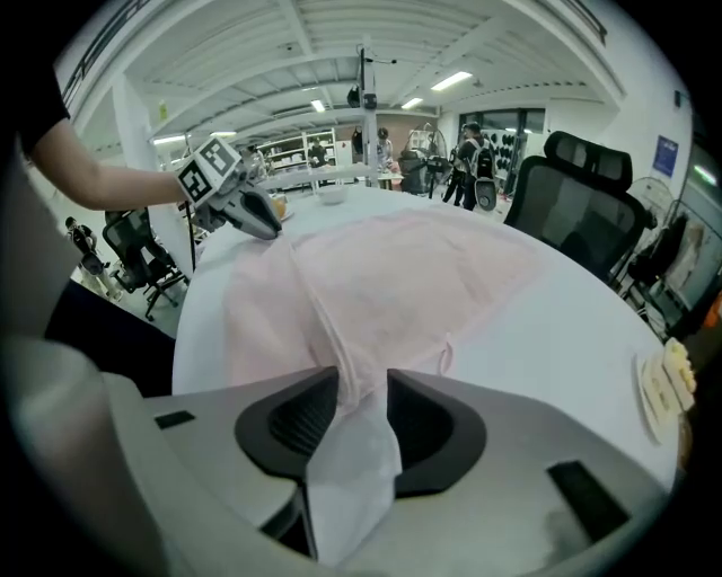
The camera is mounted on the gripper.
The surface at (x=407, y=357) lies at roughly 14 centimetres from the camera.
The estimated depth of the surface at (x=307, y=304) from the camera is 19 centimetres.
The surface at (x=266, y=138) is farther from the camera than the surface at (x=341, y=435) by 108 centimetres.
